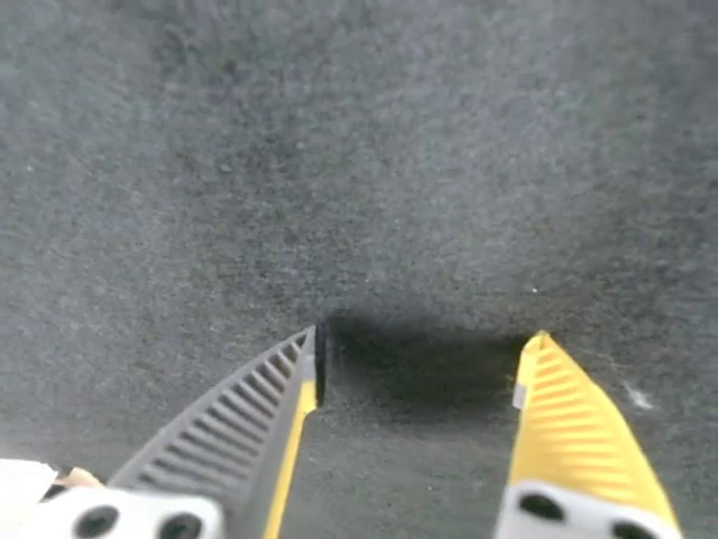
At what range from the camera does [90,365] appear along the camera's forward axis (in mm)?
169

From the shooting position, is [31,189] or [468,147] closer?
[468,147]

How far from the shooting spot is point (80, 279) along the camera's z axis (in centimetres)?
13.9

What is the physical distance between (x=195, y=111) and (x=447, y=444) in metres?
0.117

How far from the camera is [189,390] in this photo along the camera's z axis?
166 millimetres

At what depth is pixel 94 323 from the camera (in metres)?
0.152

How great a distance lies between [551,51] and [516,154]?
1.8cm

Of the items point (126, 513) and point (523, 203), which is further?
point (523, 203)

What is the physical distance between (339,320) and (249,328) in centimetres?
2.7

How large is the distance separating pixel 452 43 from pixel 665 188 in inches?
1.72

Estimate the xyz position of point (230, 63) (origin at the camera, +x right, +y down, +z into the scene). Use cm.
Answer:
(-2.0, -3.5, 8.9)

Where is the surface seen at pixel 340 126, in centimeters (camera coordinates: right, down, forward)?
(-0.1, -2.5, 9.3)

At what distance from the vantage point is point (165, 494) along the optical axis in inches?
2.87

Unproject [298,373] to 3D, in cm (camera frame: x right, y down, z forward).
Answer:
(-1.0, 2.3, 10.5)

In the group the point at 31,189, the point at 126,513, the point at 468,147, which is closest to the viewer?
the point at 126,513

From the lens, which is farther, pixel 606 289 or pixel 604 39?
pixel 606 289

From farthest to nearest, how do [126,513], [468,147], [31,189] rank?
[31,189]
[468,147]
[126,513]

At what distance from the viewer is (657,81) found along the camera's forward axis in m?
0.076

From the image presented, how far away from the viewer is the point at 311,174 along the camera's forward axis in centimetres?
10.1

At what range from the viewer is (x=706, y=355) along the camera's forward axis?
4.26 inches

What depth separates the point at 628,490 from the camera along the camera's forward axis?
7.2 cm

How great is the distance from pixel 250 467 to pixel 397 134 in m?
0.061
